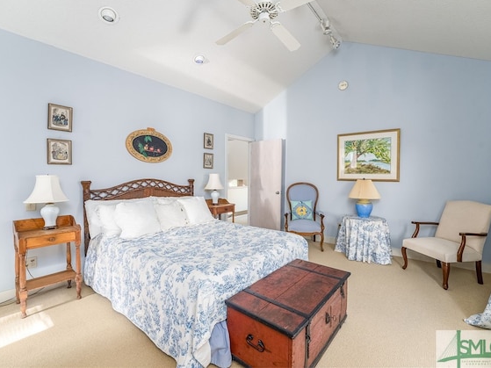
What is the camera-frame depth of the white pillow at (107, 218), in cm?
257.8
